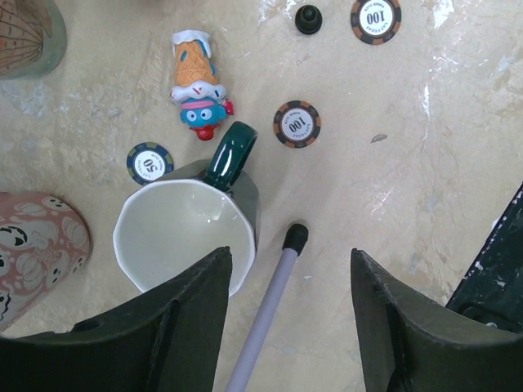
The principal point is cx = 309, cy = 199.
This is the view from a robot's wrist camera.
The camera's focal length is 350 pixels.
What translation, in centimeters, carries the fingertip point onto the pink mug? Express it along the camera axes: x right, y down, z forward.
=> (-19.8, 0.3, 10.2)
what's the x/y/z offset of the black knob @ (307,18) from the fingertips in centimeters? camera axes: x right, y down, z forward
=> (0.7, -16.6, 12.6)
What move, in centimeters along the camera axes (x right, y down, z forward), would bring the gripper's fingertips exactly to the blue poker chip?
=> (-13.1, -5.8, 15.4)
